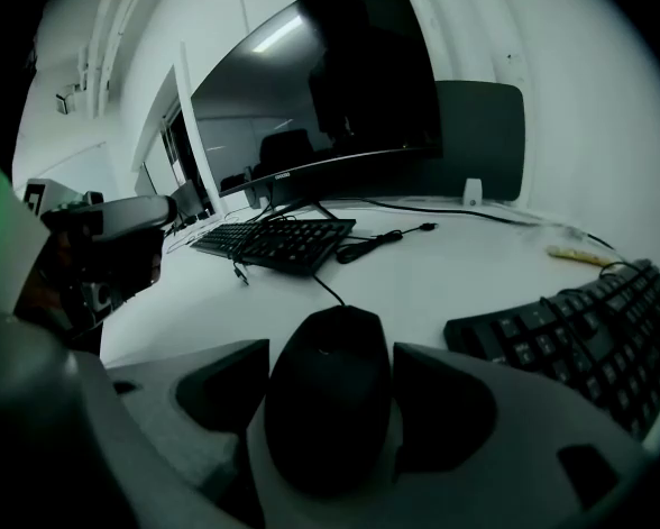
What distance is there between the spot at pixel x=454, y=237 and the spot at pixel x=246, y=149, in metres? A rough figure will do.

0.48 m.

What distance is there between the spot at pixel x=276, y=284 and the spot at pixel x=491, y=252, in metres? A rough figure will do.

0.27 m.

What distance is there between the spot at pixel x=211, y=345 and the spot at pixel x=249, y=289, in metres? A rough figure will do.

0.08 m.

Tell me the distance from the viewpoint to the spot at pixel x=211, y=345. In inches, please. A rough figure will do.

6 in.

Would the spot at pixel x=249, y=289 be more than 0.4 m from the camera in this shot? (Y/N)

N.

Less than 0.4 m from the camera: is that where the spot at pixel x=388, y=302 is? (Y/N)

Y.

